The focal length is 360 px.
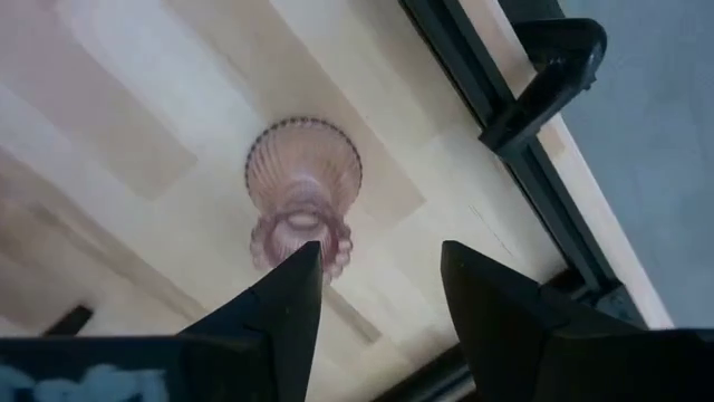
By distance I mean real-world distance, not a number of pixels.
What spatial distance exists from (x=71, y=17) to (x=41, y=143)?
71 mm

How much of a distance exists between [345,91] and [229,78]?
0.209ft

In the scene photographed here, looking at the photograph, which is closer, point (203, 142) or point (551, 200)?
point (203, 142)

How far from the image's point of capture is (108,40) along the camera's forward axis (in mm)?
186

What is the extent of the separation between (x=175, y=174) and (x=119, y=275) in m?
0.081

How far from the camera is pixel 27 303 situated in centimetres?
23.6

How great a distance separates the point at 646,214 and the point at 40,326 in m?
1.267

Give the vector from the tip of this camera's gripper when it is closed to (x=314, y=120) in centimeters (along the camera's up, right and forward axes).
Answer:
(6.6, -3.3, 10.2)

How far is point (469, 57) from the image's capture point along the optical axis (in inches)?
7.65

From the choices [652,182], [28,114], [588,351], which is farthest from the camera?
[652,182]

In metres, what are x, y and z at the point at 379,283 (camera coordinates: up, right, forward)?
(-0.056, 0.019, 0.259)

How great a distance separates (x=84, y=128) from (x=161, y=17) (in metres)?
0.075

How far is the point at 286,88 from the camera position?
0.204 m

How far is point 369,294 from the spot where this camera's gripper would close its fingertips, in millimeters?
159

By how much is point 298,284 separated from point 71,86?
0.195 m

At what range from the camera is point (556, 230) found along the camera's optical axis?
0.797ft

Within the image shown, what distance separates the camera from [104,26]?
0.183 m

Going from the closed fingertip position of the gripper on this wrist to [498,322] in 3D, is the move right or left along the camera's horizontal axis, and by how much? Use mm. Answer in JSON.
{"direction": "right", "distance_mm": 20}

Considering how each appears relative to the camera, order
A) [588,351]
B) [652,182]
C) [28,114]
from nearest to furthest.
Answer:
1. [588,351]
2. [28,114]
3. [652,182]

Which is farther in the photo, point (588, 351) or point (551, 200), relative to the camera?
point (551, 200)

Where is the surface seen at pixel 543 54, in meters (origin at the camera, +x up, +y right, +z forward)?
(0.083, 0.106, 0.201)

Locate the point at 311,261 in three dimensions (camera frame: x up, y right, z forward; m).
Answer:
(-0.014, -0.010, 0.090)

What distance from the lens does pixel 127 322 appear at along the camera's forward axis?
249 millimetres

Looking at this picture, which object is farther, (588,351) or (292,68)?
(292,68)

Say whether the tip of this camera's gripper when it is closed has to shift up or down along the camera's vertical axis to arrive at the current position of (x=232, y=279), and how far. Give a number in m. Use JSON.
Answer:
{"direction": "down", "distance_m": 0.033}

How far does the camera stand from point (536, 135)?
0.201m

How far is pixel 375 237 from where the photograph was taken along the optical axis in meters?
0.245
